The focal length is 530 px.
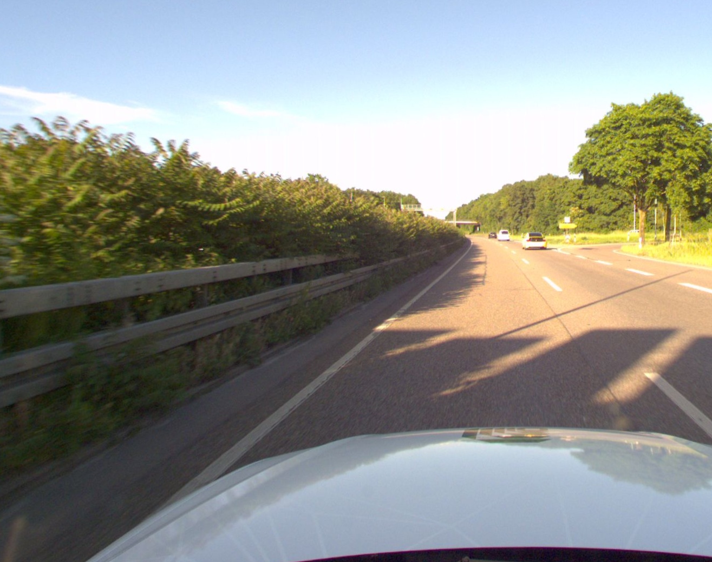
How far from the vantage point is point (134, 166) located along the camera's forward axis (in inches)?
291

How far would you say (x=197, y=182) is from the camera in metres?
7.40

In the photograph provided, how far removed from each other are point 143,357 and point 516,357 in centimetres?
391

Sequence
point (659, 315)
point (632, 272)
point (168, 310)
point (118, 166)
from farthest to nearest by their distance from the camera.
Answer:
point (632, 272)
point (659, 315)
point (118, 166)
point (168, 310)

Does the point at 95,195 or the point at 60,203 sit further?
the point at 95,195

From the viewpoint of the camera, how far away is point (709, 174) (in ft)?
118

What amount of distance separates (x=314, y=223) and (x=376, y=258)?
4.01m

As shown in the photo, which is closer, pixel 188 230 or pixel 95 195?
pixel 95 195

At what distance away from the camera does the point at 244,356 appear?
683 centimetres

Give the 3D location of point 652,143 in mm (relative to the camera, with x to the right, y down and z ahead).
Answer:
(22221, -10095, 34841)

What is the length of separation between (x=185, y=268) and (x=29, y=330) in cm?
232

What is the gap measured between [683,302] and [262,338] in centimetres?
829

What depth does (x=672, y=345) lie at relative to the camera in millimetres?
6276

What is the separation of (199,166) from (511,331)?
5041mm

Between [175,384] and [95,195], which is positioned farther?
[95,195]

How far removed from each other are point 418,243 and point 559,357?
597 inches

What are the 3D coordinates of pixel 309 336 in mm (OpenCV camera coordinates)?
(-597, 821, 8669)

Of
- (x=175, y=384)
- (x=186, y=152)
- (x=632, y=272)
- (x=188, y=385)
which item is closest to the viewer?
(x=175, y=384)

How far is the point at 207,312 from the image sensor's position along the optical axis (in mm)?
6382

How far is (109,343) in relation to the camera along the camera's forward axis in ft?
16.5

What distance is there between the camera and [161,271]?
629 centimetres

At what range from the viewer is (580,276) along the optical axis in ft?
55.4

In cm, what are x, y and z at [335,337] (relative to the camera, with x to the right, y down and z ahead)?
(-21, 83, 847)
